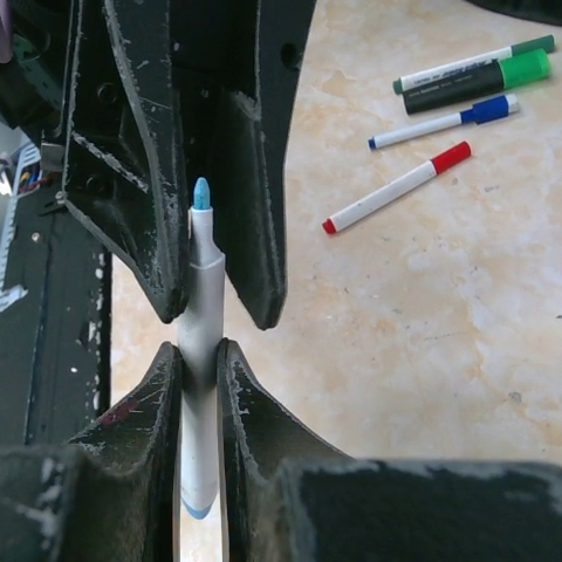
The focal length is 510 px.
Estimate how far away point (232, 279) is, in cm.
14.9
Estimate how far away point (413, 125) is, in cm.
40.7
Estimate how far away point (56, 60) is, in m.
0.273
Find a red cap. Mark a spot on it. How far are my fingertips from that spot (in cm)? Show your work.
Where the fingertips would meet: pixel (204, 354), depth ≈ 14.9 cm
Red cap: pixel (460, 151), depth ≈ 37.5 cm
Ahead = object depth - fingertip depth = 37.5 - 14.9 = 22.6 cm
Right of the fingertips ≈ 18.5 cm
Down from the fingertips ≈ -12.0 cm
Straight-line distance = sqrt(ahead^2 + right^2 + down^2) = sqrt(22.6^2 + 18.5^2 + (-12.0)^2) = 31.6 cm
